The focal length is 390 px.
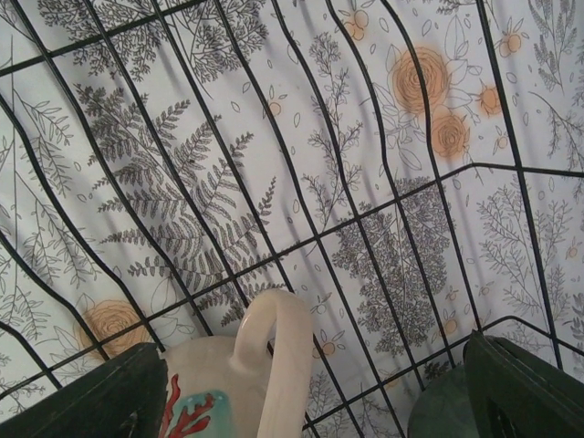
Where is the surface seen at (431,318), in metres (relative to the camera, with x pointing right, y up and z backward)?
(0.103, -0.073, -0.282)

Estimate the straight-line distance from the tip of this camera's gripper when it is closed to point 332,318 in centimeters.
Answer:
17.4

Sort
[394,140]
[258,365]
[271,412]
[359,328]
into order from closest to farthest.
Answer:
1. [271,412]
2. [258,365]
3. [394,140]
4. [359,328]

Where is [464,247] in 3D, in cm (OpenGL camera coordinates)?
(12.5, -2.1, -27.4)

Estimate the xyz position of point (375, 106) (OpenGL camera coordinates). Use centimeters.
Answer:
(5.1, 6.8, -23.5)

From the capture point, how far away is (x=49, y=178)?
211 mm

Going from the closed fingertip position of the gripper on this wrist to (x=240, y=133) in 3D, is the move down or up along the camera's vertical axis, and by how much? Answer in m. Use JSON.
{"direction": "up", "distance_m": 0.083}

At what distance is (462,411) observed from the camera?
239 millimetres

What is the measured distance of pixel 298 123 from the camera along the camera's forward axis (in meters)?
0.230

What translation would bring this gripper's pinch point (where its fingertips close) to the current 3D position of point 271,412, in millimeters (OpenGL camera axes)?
(-16, -38, -51)

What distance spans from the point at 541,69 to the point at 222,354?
27.2 centimetres

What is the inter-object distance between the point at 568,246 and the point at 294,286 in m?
0.222

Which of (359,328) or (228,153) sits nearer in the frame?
(228,153)

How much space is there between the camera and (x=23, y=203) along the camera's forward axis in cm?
21.1

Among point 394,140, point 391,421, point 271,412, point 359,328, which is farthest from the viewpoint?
point 391,421

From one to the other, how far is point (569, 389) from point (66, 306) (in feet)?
0.789

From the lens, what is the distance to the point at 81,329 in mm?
232

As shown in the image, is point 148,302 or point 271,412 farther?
point 148,302

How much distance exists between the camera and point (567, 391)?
0.206 ft

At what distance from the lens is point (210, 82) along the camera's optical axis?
0.216 m

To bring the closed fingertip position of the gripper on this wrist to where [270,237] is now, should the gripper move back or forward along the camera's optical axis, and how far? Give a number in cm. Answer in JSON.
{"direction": "forward", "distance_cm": 14.8}

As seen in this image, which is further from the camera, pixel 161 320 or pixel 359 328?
pixel 359 328

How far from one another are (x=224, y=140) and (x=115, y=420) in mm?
169

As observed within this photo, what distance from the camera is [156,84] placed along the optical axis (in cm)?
21.1

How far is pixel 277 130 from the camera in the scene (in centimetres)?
22.9

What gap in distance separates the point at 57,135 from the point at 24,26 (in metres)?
0.051

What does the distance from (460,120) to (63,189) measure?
0.784 feet
